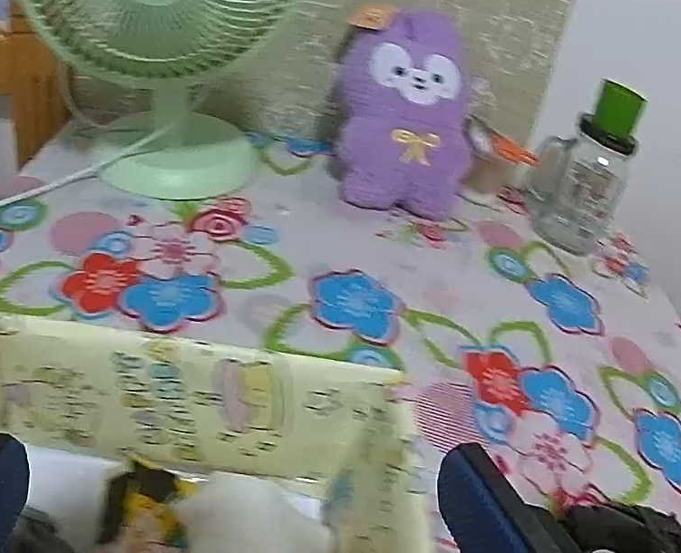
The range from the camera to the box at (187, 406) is 235 mm.
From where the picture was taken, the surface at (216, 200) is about 502 mm away.
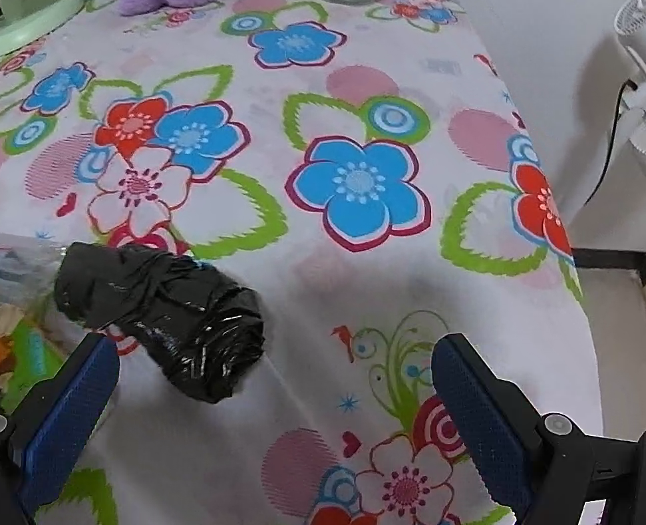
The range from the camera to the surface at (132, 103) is 270 mm.
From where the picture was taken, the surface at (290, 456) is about 150 mm away.
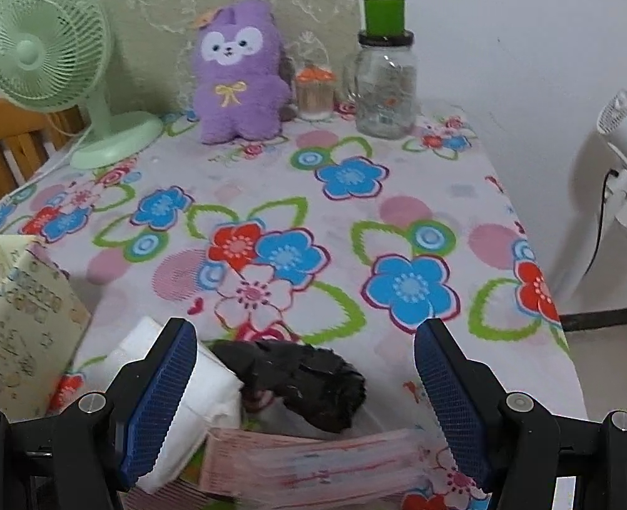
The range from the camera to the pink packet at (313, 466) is 177 mm.
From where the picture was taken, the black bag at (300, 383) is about 220 mm away.
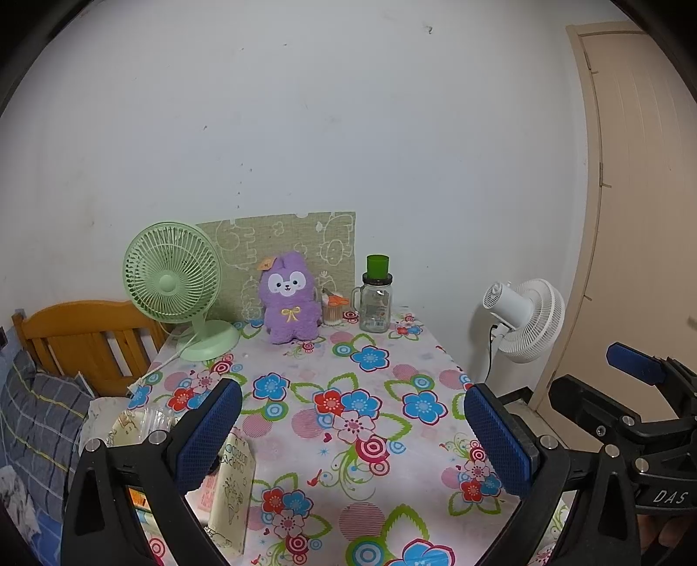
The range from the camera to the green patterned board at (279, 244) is 673 mm.
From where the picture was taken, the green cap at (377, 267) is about 613 mm away.
